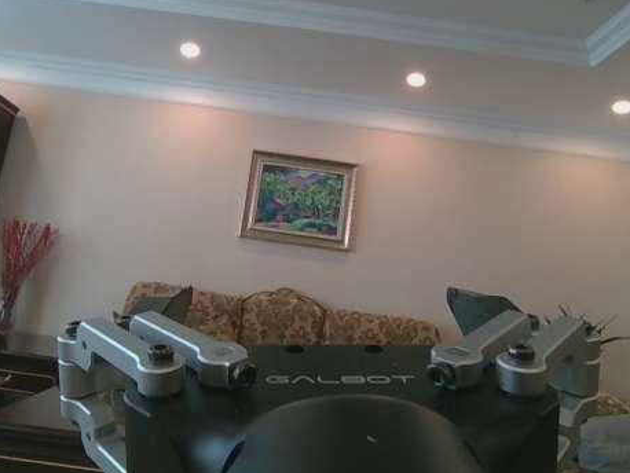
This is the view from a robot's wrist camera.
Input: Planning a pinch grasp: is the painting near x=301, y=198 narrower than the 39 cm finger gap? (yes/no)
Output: No.
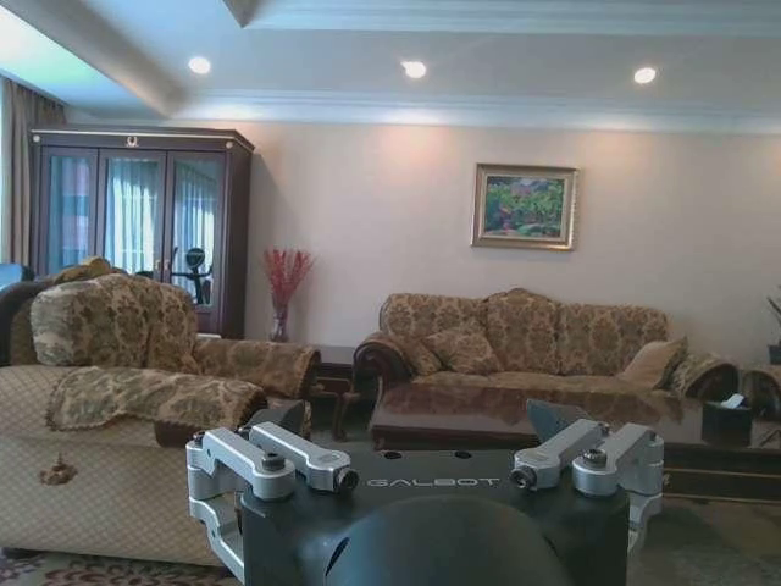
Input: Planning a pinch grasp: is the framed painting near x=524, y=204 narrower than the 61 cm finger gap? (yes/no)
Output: No.
